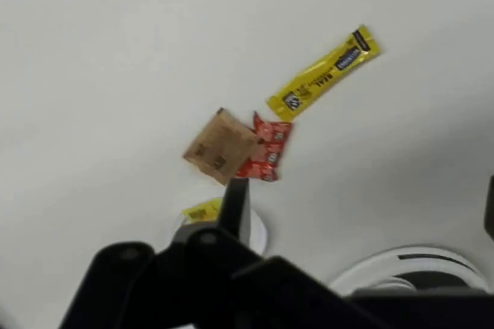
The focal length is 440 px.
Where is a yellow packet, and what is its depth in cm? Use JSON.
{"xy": [358, 50], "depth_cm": 38.5}
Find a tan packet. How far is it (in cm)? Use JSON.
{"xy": [226, 143], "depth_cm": 40.1}
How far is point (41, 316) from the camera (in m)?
0.460
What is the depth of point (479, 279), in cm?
49.7
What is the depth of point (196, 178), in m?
0.422
